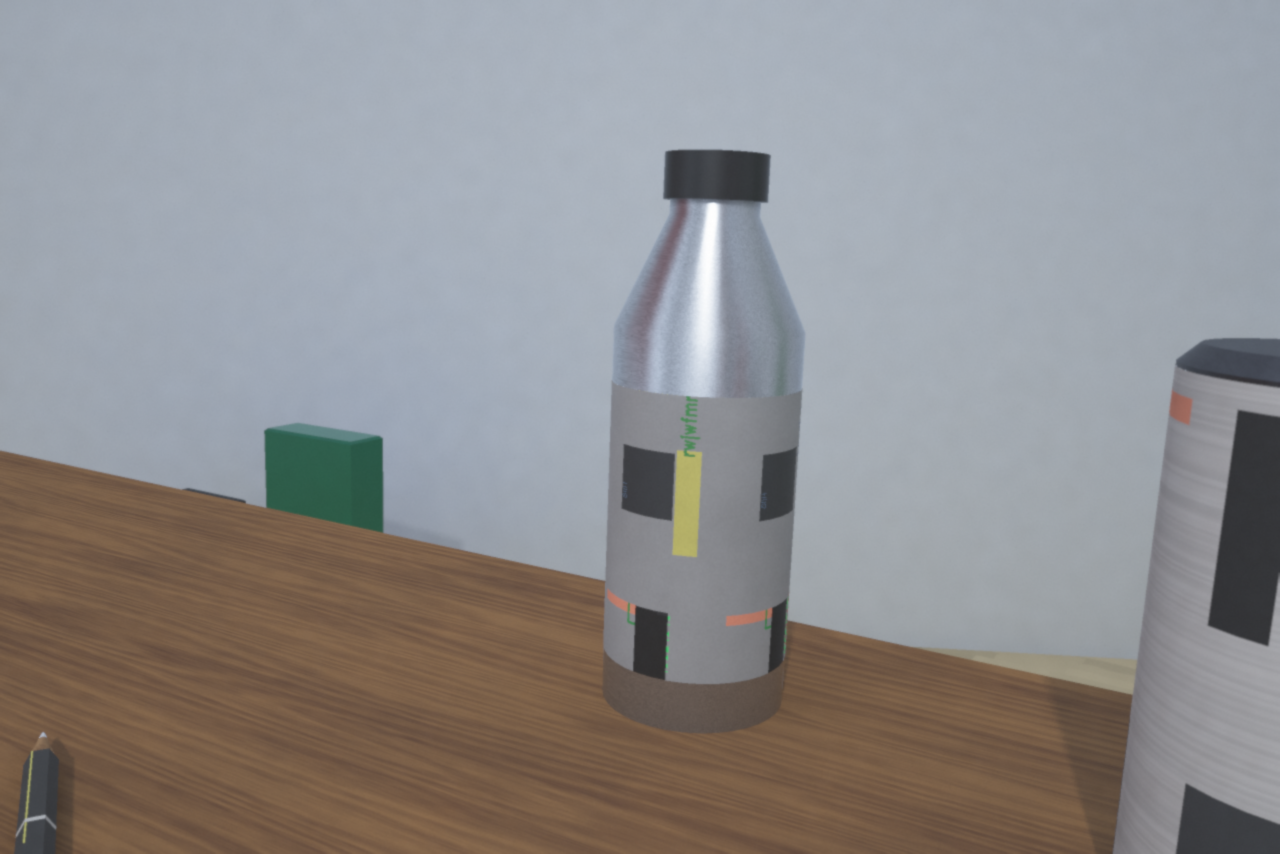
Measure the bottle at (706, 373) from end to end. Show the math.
Actual size: about 16.3 cm
Edges: (685, 732), (720, 150)
Size in pixels = sqrt((720 - 685)^2 + (732 - 150)^2) = 583 px
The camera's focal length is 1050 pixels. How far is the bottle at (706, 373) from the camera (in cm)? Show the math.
Depth = focal length * actual size / size in pixels = 1050 * 16.3 / 583 = 29.4 cm
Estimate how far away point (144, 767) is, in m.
0.271
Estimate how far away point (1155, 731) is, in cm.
21.0
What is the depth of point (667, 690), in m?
0.300
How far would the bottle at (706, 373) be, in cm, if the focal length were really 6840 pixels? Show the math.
Depth = focal length * actual size / size in pixels = 6840 * 16.3 / 583 = 191.2 cm
